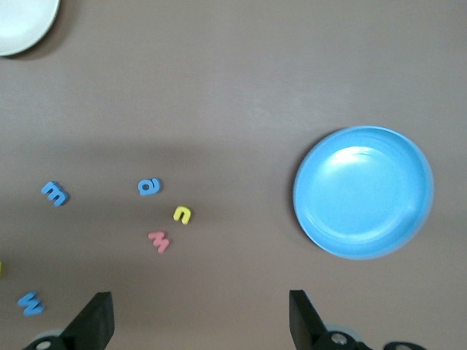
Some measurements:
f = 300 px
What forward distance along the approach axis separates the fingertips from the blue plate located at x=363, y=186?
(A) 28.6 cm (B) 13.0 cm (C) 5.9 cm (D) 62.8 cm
A
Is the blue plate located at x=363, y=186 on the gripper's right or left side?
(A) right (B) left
A
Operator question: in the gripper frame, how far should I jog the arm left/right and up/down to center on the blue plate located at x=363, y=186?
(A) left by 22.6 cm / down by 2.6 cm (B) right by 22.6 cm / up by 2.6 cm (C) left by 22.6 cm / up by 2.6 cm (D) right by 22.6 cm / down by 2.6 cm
B
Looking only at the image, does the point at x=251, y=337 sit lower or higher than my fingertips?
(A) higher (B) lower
B
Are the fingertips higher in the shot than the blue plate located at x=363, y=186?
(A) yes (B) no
B
